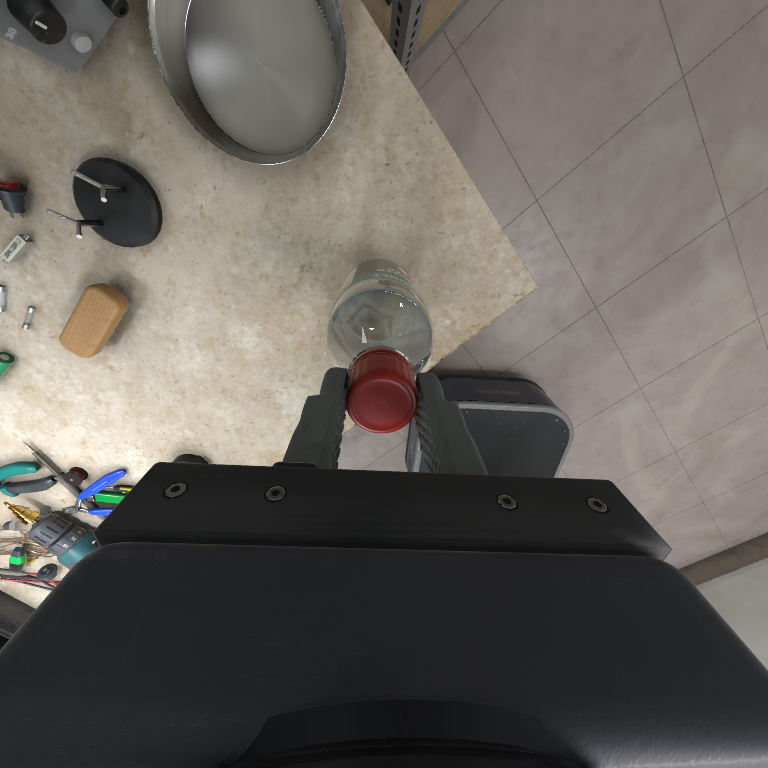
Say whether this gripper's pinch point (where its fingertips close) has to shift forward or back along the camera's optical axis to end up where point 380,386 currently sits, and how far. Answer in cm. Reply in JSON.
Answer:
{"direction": "back", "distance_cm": 2.3}

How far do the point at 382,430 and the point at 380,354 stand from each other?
37 millimetres

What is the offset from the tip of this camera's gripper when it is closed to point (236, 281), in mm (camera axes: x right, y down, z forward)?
(-169, -120, 205)

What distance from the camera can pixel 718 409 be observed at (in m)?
1.236

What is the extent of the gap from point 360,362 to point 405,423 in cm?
3.6

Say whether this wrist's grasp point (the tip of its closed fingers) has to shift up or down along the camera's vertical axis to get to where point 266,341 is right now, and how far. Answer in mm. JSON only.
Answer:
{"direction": "up", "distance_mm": 55}

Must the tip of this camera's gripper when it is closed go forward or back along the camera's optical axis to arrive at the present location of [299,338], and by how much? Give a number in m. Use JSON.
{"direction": "forward", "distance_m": 0.239}

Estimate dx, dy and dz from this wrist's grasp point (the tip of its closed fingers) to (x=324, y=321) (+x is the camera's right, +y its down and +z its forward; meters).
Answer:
(-0.072, -0.079, 0.229)

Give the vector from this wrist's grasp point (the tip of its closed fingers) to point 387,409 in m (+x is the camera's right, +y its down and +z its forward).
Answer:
(0.003, 0.010, -0.017)

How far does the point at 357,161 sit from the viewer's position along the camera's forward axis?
31.9 cm

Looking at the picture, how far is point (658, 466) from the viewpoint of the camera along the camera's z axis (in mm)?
1366

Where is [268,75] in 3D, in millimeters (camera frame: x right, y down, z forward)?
(-101, -269, 279)

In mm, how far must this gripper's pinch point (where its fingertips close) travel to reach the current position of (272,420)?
339

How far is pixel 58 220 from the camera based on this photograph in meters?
0.336

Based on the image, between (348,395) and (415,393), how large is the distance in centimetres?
3.0

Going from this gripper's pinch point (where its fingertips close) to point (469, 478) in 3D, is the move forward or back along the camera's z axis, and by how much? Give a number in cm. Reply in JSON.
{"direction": "back", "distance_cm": 8.7}

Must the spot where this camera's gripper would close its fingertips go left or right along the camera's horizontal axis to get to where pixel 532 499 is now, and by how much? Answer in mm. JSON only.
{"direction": "right", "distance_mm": 35}

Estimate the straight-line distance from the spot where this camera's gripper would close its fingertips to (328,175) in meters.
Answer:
0.272

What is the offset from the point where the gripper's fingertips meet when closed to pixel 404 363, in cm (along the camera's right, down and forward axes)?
(1.1, -1.2, -0.8)

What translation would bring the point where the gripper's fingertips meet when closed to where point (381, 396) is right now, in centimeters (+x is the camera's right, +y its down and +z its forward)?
(0.0, 0.4, -2.1)
